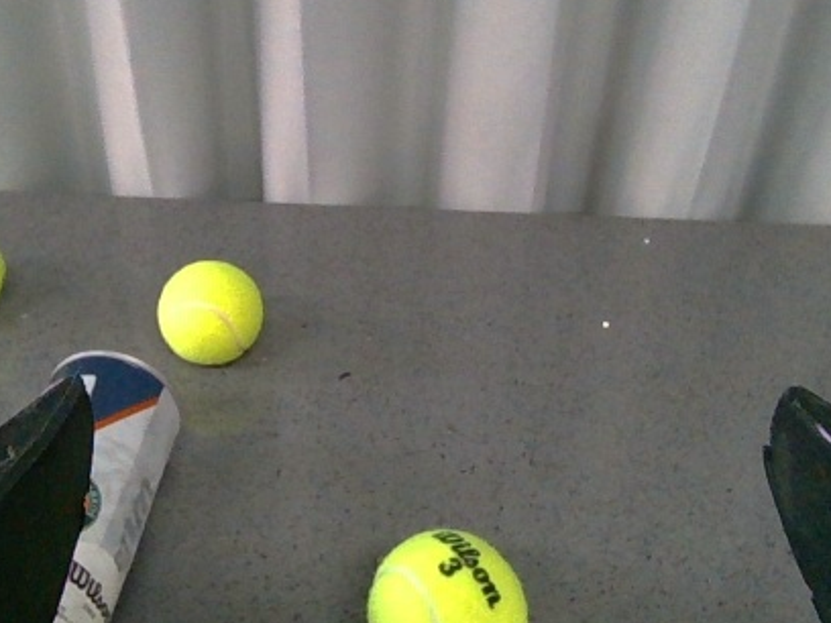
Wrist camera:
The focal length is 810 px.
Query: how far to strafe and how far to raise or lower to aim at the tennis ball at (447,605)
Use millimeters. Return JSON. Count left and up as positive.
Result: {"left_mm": -30, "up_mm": -223}
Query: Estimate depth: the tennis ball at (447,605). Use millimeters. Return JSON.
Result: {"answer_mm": 321}
